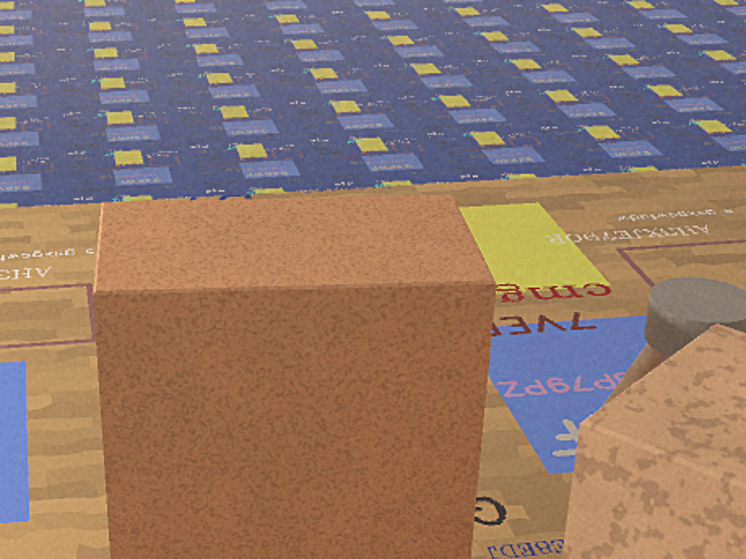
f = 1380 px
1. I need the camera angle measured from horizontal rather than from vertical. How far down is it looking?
around 25°
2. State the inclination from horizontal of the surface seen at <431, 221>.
around 0°
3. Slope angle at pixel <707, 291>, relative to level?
around 0°
